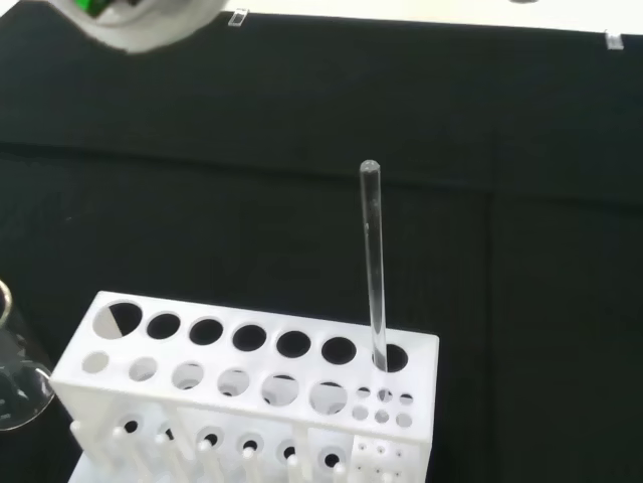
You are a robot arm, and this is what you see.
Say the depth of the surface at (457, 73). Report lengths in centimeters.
It's 74.9 cm away.

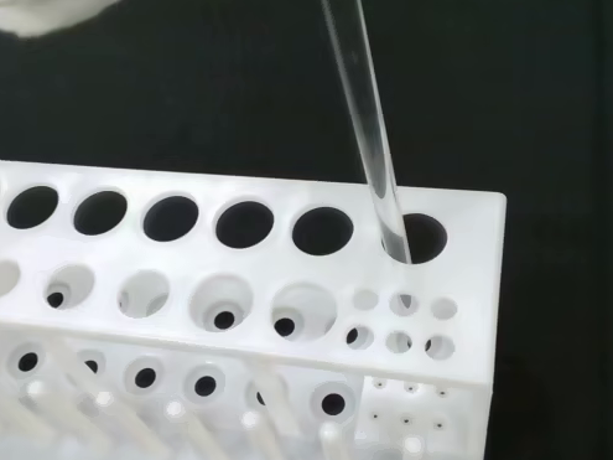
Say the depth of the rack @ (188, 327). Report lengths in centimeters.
It's 24.7 cm away.

